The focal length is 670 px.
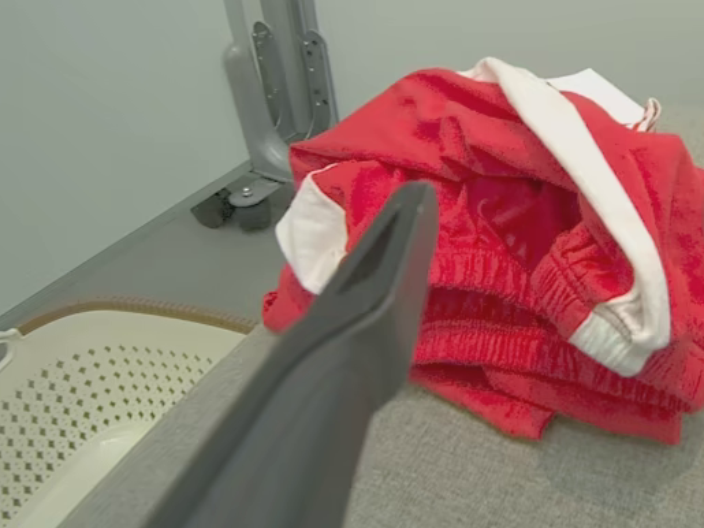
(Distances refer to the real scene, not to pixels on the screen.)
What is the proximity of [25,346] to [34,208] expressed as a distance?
0.539 ft

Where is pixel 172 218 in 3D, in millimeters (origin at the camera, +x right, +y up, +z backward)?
(-212, 62, -922)

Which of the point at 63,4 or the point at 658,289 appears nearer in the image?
the point at 658,289

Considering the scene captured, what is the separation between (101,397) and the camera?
739 millimetres

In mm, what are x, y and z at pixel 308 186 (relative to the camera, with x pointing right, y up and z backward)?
(-17, 33, -292)

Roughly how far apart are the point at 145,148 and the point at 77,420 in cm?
30.2

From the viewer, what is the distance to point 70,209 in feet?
2.682

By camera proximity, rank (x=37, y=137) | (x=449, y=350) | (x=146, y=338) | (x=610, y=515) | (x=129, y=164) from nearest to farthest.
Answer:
(x=610, y=515) < (x=449, y=350) < (x=146, y=338) < (x=37, y=137) < (x=129, y=164)

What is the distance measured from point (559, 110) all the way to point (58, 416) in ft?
2.086

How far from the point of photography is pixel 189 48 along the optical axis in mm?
848

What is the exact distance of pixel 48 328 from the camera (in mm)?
700

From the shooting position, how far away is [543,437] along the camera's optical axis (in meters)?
0.246

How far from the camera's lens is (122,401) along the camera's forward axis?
74.4cm

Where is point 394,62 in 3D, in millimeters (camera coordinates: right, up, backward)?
(57, 281, -927)

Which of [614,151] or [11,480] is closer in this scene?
[614,151]

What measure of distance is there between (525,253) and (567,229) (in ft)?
0.063

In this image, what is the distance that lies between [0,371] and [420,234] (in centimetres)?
66.1

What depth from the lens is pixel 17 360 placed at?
2.274 feet

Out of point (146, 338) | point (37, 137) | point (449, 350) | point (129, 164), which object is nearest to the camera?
point (449, 350)

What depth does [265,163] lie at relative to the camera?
97.0cm

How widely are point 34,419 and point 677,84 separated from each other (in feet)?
2.390

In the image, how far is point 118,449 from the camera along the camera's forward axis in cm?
76.7

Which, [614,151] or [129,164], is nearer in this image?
[614,151]
